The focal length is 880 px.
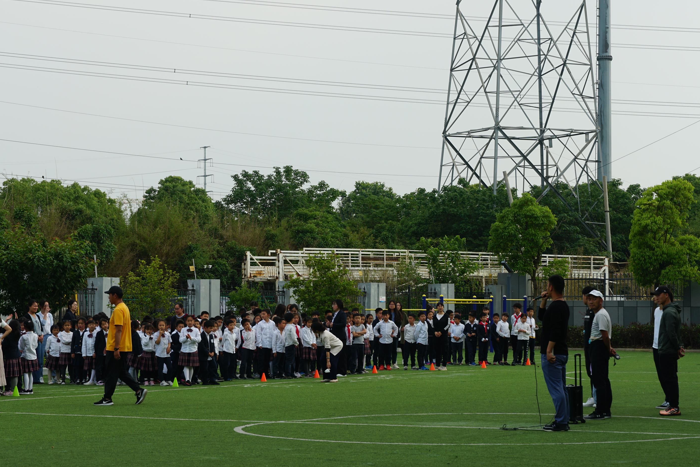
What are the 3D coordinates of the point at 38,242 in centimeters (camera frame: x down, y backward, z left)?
(25, -2362, 830)

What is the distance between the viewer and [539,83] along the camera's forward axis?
52.9m

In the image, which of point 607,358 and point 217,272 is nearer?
point 607,358

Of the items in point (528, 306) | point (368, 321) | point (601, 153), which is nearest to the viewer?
point (368, 321)

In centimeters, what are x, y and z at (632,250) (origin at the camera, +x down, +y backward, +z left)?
(69, -3507, -1127)

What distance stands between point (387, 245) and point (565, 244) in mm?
11217

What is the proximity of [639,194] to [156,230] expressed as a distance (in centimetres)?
3347

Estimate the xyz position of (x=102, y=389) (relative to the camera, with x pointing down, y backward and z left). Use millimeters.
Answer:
(3182, -18049, 5051)

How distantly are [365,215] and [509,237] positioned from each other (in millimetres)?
28521

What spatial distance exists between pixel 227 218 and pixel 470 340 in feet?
118

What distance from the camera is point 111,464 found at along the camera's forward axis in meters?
8.19

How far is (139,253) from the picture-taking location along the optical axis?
51.4m

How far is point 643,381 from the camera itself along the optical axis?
1828 cm

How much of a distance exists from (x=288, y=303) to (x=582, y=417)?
2292 cm

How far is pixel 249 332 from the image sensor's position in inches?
820

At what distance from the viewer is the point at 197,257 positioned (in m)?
50.7

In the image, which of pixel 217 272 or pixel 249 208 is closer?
pixel 217 272

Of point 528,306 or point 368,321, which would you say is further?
point 528,306

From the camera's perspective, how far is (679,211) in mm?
35031

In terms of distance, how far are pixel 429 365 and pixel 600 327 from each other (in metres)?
13.5

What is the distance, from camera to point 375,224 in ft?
216

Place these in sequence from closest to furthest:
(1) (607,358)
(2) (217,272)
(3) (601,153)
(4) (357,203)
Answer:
(1) (607,358), (2) (217,272), (3) (601,153), (4) (357,203)

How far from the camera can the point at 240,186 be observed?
216ft
